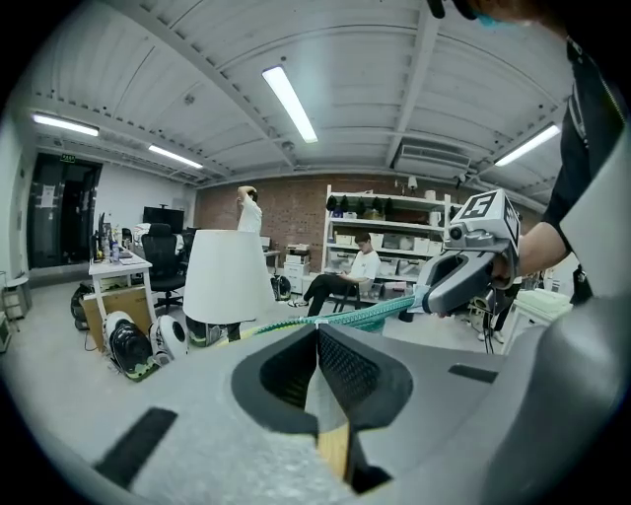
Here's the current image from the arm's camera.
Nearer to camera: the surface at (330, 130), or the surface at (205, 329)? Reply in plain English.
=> Should be the surface at (205, 329).
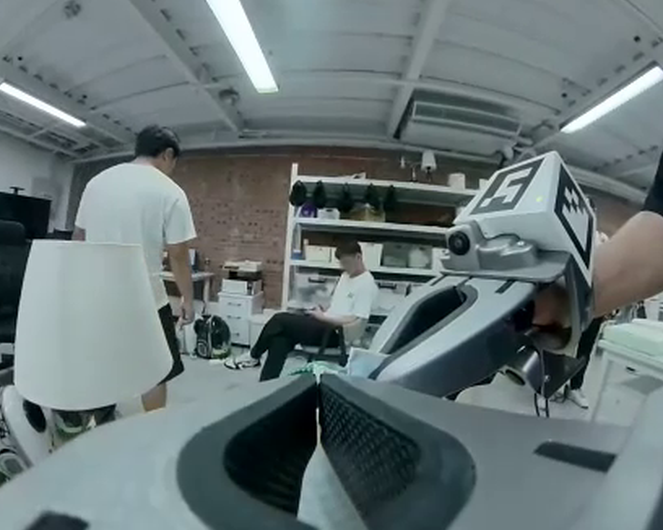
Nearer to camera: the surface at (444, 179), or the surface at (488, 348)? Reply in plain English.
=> Should be the surface at (488, 348).
